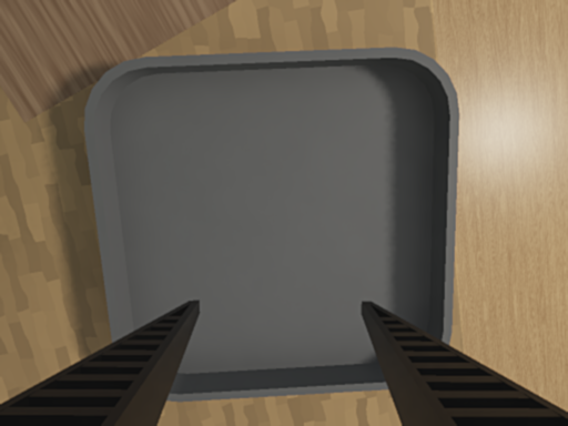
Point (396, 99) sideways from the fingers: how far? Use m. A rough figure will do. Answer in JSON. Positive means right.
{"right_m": 0.09}

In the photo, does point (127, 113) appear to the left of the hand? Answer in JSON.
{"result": true}

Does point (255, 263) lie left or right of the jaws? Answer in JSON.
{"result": "left"}

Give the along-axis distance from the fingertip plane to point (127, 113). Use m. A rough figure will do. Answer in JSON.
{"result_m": 0.17}

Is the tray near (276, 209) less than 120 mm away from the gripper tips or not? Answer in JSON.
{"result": false}

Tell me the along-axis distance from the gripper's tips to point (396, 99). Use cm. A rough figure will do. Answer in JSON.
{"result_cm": 18}

